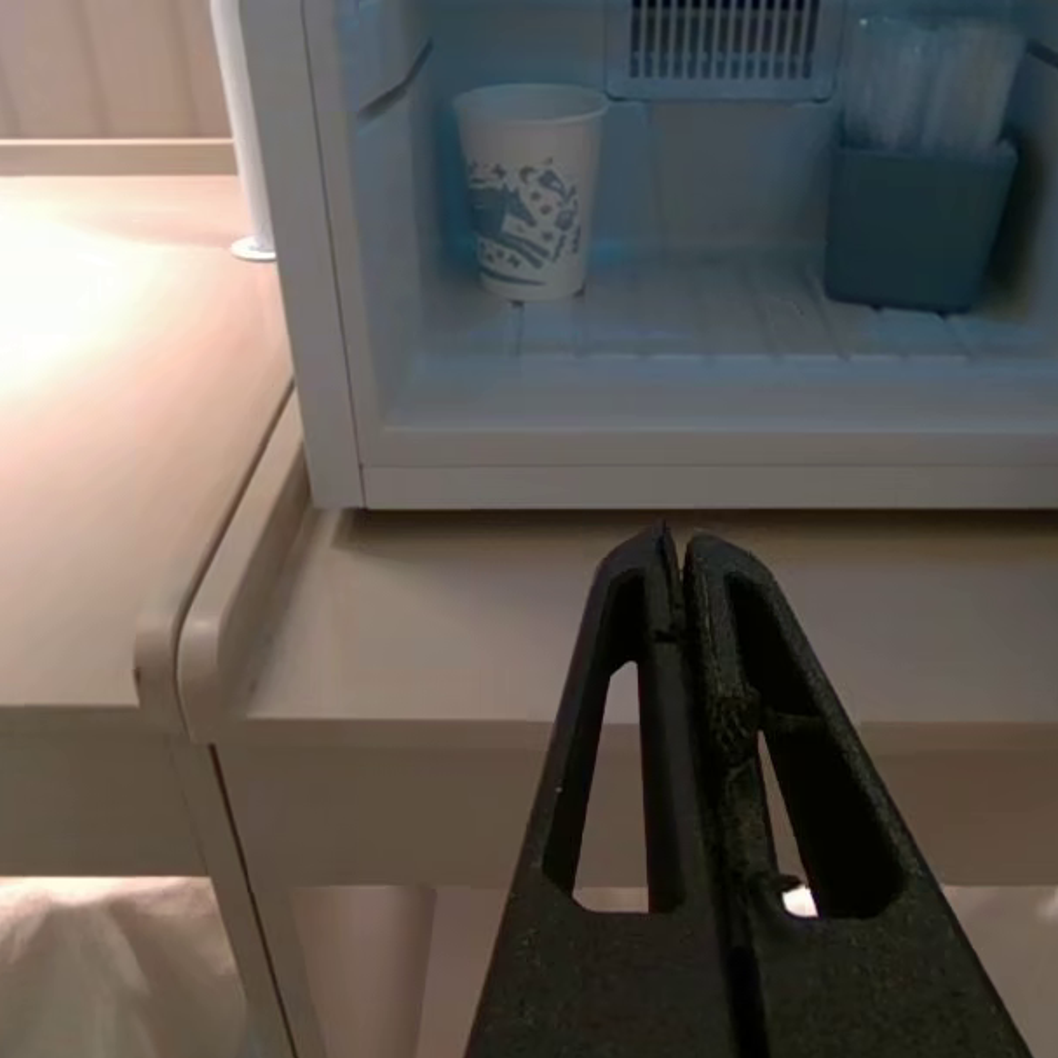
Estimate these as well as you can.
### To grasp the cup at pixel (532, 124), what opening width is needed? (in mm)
roughly 60 mm

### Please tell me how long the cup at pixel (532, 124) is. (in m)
roughly 0.098 m

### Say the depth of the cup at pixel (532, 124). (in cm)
roughly 50.8 cm

